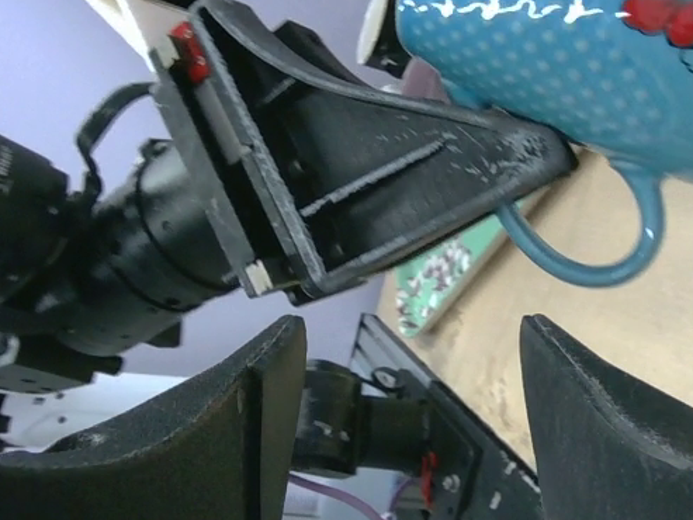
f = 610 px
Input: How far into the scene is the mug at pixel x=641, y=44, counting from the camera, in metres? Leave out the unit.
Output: 0.133
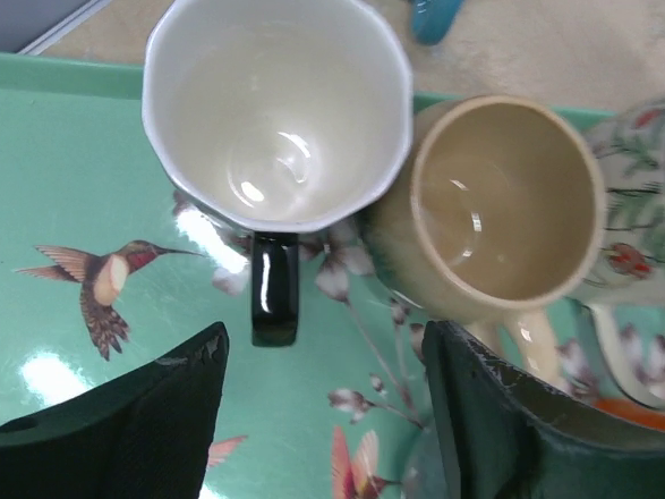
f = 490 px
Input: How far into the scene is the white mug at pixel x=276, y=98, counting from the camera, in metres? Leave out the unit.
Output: 0.173
